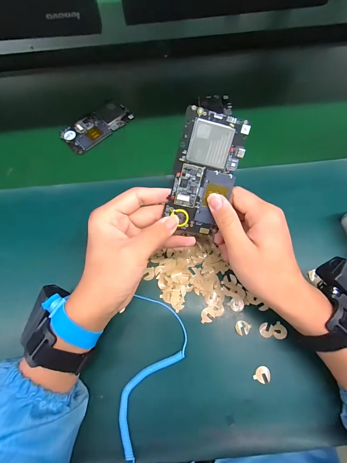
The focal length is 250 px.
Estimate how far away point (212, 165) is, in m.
0.26
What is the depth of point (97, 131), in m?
0.44
